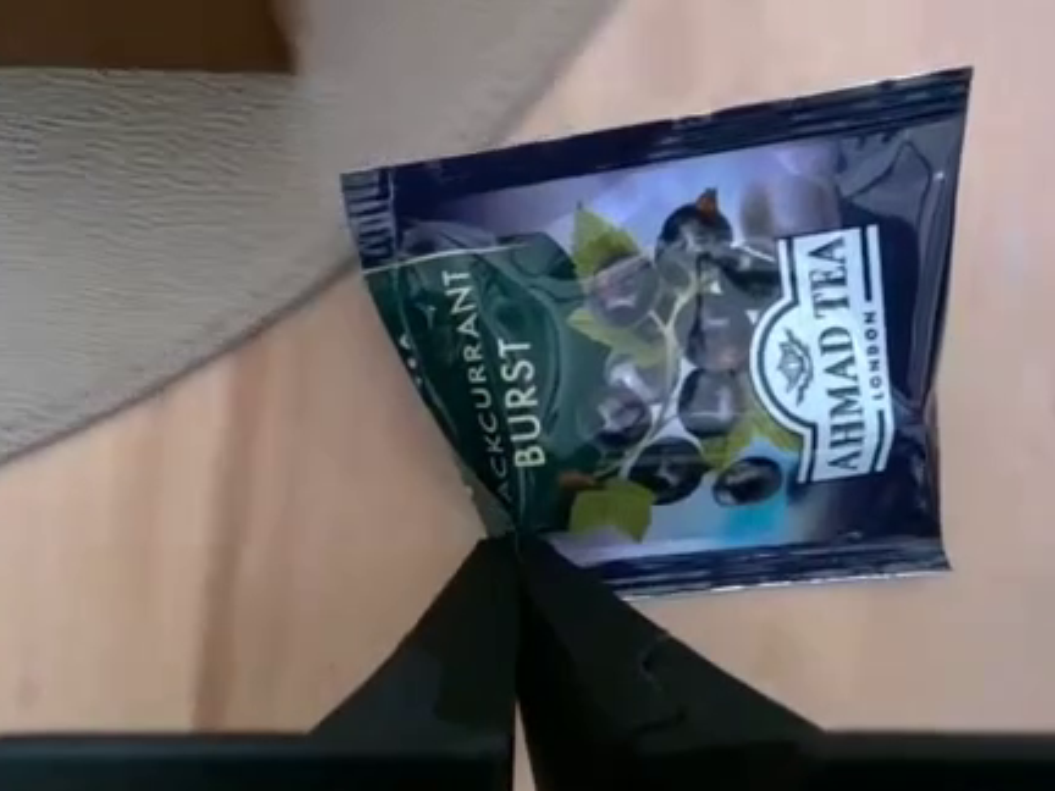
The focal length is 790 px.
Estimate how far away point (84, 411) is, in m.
0.103
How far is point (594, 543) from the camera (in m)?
0.103
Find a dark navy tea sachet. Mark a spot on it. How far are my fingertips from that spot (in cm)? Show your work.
Where the fingertips would meet: at (516, 582), depth ≈ 11.0 cm
Dark navy tea sachet: at (663, 281), depth ≈ 9.6 cm
Forward = object depth − fingertip depth = 9.6 − 11.0 = -1.4 cm
Right of the fingertips ≈ 1.7 cm
Down from the fingertips ≈ -3.9 cm
Total distance = √(forward² + right² + down²) = √((-1.4)² + 1.7² + (-3.9)²) = 4.5 cm
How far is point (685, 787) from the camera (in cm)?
4.8
